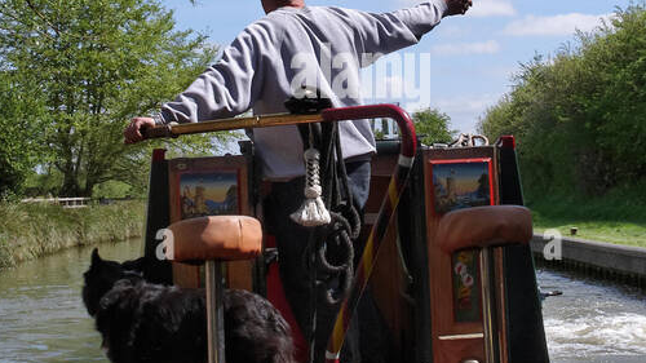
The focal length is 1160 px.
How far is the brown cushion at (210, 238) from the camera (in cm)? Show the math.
Edges: (170, 242), (262, 238)
True size ≈ 31.6 cm
Size in the image = √((262 − 170)² + (242 − 238)²) = 92 px
Distance = focal length × true size ÷ size in the image = 1160 × 31.6 ÷ 92 = 398.4 cm
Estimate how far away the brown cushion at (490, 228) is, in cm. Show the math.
Edges: (436, 232), (532, 223)
True size ≈ 34.1 cm
Size in the image = √((532 − 436)² + (232 − 223)²) = 96 px
Distance = focal length × true size ÷ size in the image = 1160 × 34.1 ÷ 96 = 412.0 cm
